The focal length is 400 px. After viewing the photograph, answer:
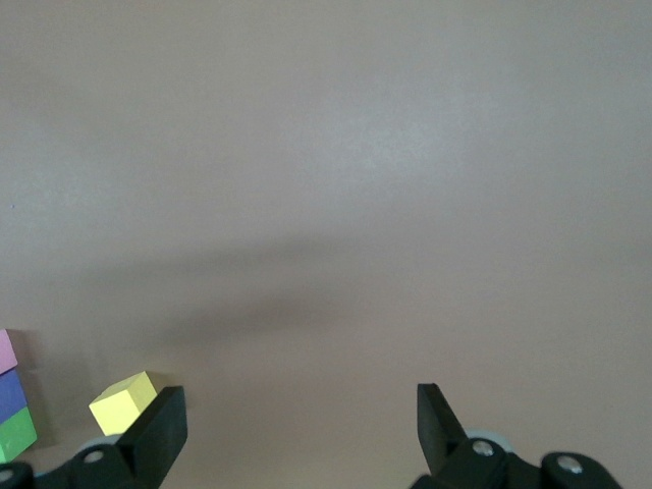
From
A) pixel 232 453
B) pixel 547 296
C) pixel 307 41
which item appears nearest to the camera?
pixel 307 41

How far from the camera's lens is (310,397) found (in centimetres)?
62.1

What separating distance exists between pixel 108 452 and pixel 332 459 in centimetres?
60.9

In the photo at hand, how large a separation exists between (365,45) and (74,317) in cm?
59.3

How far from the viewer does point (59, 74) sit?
1.819ft

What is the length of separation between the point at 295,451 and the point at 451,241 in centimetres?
41.6

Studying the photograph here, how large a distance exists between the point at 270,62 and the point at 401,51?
0.607 ft

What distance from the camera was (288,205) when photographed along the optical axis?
0.58 m

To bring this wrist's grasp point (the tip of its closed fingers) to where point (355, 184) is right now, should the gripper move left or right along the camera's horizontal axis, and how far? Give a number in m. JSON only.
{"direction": "right", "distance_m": 0.049}

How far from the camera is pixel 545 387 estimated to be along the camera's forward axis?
2.021 ft

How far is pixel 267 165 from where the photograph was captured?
0.57 metres

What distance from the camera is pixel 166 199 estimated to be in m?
0.58

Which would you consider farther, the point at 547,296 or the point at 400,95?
the point at 547,296

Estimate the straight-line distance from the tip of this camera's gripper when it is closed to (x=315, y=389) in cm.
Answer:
48.4

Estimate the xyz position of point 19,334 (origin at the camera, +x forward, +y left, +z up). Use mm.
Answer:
(607, 480, -138)

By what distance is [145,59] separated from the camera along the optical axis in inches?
21.70

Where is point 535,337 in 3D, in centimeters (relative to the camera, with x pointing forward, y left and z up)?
(60.5, -32.0, -14.2)

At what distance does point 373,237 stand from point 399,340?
6.51 inches

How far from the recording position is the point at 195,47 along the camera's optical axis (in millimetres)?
549

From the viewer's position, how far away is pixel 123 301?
1.968ft

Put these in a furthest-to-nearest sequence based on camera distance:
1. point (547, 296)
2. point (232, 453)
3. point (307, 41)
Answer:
point (232, 453) > point (547, 296) > point (307, 41)

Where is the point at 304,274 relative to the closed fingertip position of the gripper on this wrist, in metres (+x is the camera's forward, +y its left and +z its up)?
(0.429, 0.026, 0.017)

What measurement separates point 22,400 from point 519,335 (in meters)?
0.78

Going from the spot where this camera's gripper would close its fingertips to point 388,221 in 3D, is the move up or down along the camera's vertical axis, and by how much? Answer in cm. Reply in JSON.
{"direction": "up", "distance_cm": 9.6}

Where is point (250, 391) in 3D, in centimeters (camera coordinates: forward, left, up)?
(62.0, 12.4, -23.0)

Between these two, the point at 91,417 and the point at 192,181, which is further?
the point at 91,417

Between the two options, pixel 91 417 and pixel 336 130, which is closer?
pixel 336 130
